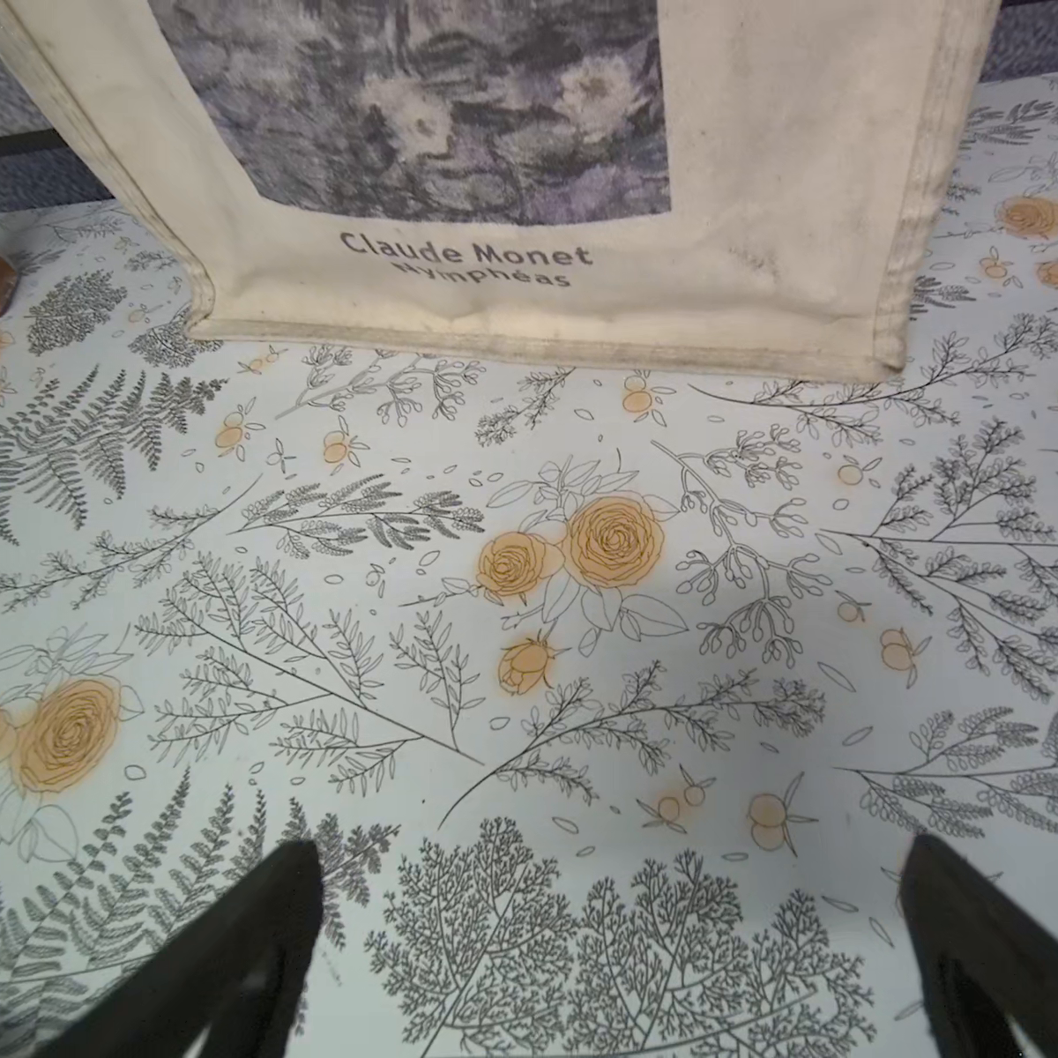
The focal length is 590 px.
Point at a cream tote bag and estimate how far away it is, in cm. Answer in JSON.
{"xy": [572, 182], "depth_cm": 20.8}
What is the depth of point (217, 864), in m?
0.19
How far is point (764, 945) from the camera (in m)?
0.17
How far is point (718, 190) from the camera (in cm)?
20.9
